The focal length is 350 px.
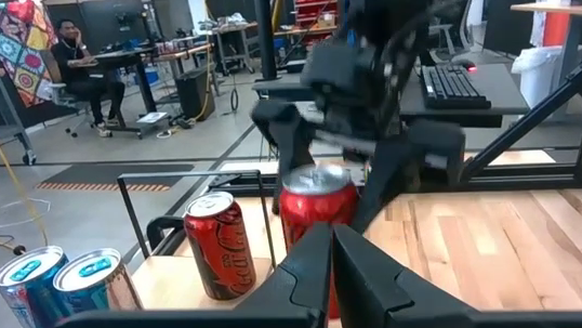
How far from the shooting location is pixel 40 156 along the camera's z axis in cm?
393.5

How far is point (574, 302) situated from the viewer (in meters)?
0.400

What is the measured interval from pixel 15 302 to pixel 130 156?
11.629ft

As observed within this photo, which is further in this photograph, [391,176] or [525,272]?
[525,272]

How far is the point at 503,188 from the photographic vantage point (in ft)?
2.100

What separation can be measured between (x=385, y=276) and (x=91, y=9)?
4.453 m

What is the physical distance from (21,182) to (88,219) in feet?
4.448

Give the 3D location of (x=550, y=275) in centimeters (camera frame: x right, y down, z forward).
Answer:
(34.0, 14.6, 44.3)

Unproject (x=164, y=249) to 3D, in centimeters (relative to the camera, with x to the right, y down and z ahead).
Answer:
(-21.0, 14.3, 58.4)

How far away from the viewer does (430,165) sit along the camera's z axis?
26.0cm

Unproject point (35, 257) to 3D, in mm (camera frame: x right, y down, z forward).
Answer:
(-235, 86, 321)

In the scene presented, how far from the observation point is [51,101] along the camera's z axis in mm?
4875

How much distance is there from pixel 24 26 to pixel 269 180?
5346 millimetres

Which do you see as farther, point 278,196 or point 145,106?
point 145,106

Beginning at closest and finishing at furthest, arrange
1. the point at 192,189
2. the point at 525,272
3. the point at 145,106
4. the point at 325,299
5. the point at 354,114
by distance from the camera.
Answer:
1. the point at 325,299
2. the point at 354,114
3. the point at 525,272
4. the point at 192,189
5. the point at 145,106

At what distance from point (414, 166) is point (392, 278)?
205mm

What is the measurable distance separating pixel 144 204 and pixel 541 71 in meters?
3.310

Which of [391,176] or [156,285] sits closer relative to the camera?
[391,176]

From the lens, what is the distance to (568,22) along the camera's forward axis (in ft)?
8.665

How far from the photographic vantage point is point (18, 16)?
449.7 centimetres

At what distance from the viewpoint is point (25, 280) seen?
29.0cm

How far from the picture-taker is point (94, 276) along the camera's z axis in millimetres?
282

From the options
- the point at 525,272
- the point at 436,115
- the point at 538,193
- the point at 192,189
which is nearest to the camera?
the point at 525,272
